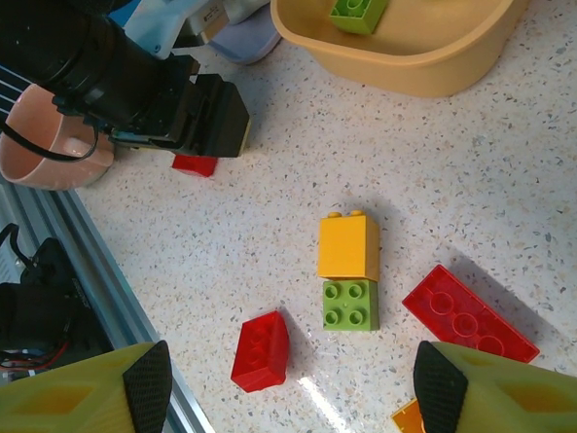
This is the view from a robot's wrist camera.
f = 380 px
Euclidean distance to the yellow-orange tub at (402,65) from fingertips (inches):
7.0
